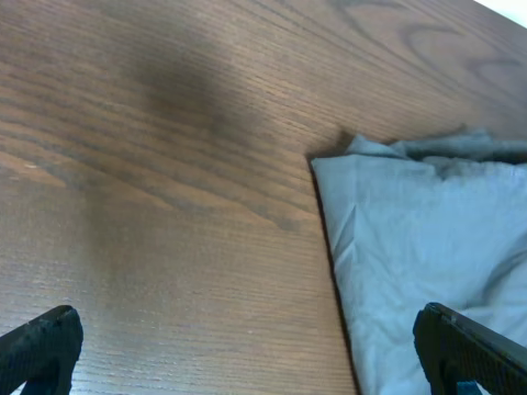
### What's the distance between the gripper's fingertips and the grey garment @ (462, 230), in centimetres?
34.2 centimetres

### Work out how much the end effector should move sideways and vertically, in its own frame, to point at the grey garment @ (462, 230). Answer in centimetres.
right by 21.6 centimetres and down by 11.6 centimetres

